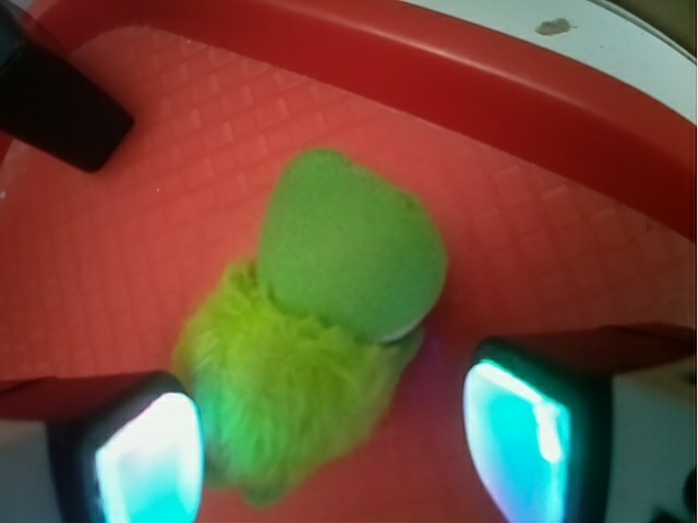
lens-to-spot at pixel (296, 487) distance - 86 mm
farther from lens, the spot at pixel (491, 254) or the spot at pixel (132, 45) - the spot at pixel (132, 45)
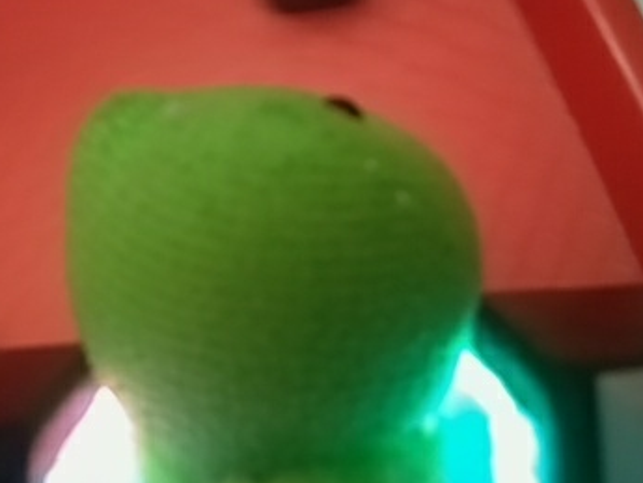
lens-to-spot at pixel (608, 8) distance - 117 mm
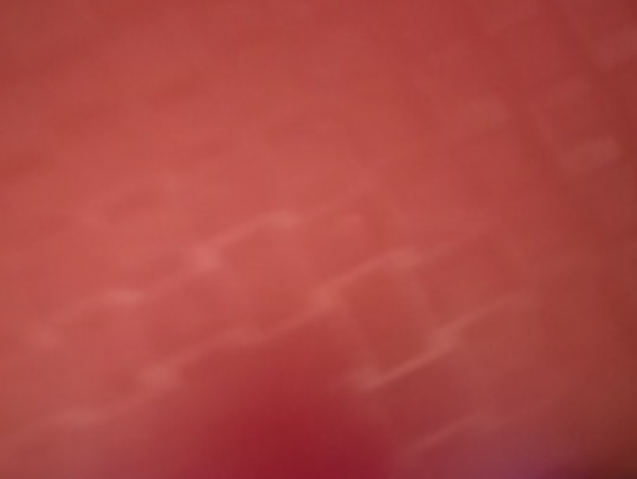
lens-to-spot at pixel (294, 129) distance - 84 mm
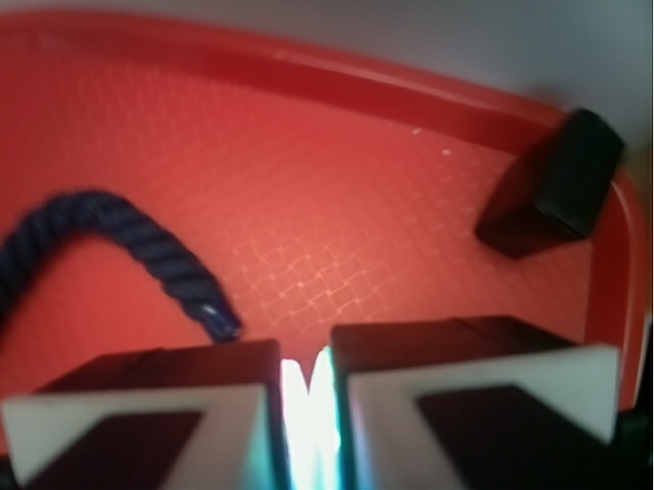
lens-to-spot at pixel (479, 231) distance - 137 mm
